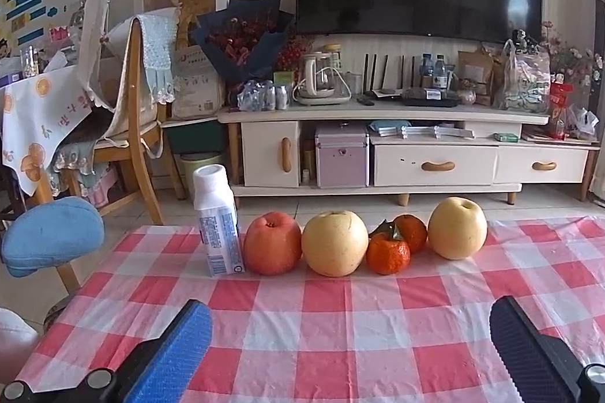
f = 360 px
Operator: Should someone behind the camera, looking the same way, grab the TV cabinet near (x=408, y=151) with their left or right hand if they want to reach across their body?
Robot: left
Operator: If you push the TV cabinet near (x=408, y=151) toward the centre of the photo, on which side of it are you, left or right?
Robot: right
